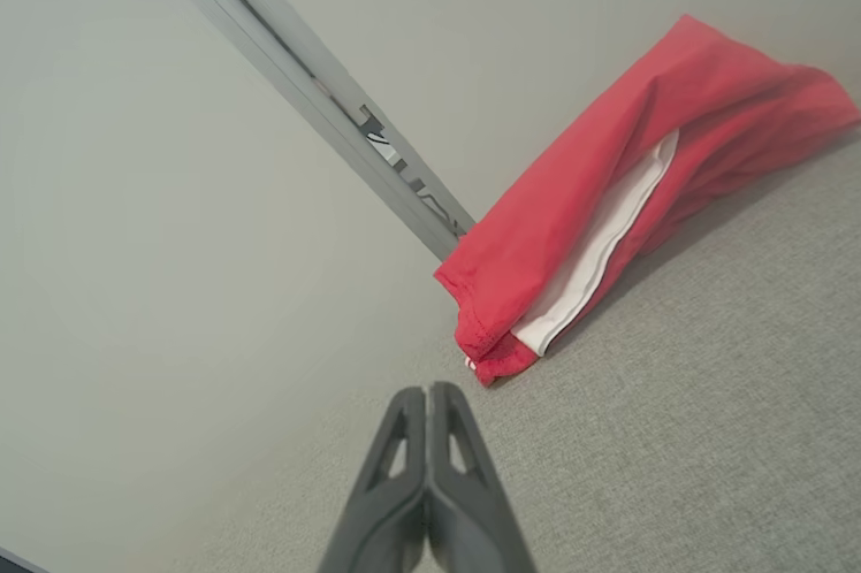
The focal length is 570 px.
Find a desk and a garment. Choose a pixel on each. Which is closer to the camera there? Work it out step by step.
Desk: at (637, 536), depth ≈ 20.0 cm
Garment: at (629, 191), depth ≈ 28.8 cm
Compare the depths: 20.0 < 28.8
Closer to the camera: desk
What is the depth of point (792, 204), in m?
0.249
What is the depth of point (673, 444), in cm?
21.3
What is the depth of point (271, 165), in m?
0.691
